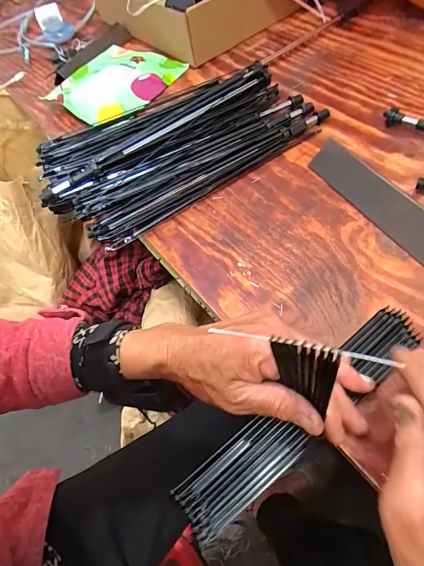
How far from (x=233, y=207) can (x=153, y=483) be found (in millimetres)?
352

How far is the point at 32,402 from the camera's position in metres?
0.33

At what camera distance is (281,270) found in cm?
36.9

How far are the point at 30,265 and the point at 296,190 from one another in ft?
1.90

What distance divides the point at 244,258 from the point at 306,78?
367 mm

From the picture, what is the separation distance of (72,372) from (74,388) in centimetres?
1.7

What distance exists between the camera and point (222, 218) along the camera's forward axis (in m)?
0.42

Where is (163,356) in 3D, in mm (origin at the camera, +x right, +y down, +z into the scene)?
(-38, 57, 288)

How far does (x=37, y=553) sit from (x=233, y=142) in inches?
20.09

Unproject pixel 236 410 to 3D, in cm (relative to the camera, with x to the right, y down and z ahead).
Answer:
(1.8, 9.0, 26.1)

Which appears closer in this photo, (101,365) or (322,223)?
(101,365)

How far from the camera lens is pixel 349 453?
0.27 metres

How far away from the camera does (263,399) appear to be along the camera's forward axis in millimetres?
256

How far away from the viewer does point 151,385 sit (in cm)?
32.5

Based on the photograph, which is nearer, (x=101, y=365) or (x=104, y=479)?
(x=101, y=365)

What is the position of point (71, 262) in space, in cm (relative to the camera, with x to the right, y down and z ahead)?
(-31.2, -4.6, 81.6)

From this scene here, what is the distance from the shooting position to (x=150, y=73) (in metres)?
0.61

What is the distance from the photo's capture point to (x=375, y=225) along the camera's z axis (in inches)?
15.18

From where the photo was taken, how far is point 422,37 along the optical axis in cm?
58.3

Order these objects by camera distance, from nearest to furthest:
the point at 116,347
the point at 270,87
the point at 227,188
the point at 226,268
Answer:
1. the point at 116,347
2. the point at 226,268
3. the point at 227,188
4. the point at 270,87

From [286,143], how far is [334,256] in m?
0.18

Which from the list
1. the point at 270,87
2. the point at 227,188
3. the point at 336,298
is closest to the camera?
the point at 336,298

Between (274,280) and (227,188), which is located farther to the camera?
(227,188)
